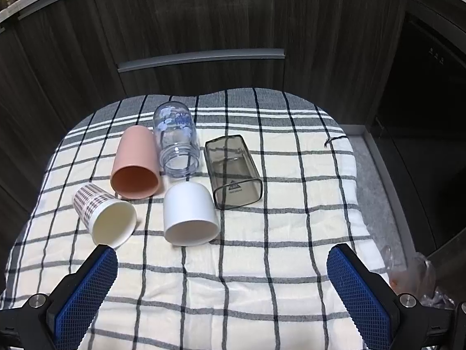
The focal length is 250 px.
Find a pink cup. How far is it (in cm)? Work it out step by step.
Location: (134, 176)
Opposite edges: (135, 125), (135, 199)
Span in pixels = 199 - 125 = 74 px
Physical span ≈ 12.0 cm
Depth = focal length · physical span / span in pixels = 250 · 12.0 / 74 = 40.5 cm
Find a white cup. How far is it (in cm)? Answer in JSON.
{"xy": [189, 213], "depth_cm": 28.9}
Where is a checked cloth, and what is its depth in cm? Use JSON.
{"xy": [237, 328], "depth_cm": 25.7}
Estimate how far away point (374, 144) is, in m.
0.939
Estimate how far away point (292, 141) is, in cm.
43.2
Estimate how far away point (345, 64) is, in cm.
78.0
